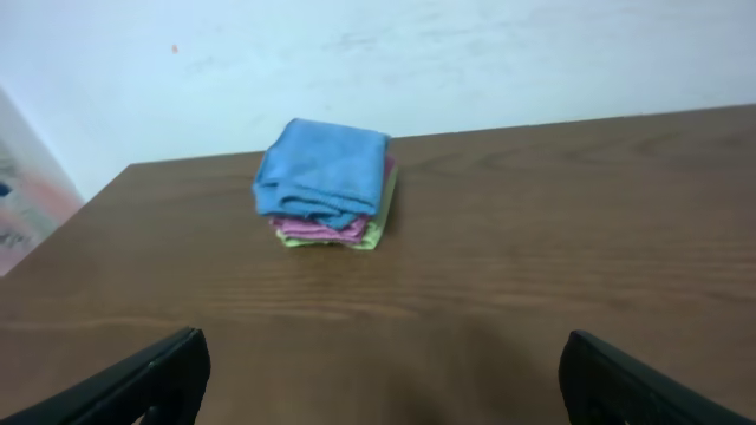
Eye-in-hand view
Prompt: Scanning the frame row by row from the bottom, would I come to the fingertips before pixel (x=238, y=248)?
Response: Yes

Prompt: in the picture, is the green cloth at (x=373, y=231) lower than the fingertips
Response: No

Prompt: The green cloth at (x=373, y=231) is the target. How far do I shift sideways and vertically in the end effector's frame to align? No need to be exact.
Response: 1 cm left, 13 cm down

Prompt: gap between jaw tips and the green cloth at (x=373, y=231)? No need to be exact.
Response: Roughly 33 cm

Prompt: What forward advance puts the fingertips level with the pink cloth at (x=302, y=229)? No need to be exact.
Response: Roughly 28 cm

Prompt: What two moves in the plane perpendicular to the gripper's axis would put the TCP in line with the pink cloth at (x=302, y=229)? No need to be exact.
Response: 8 cm left, 12 cm down

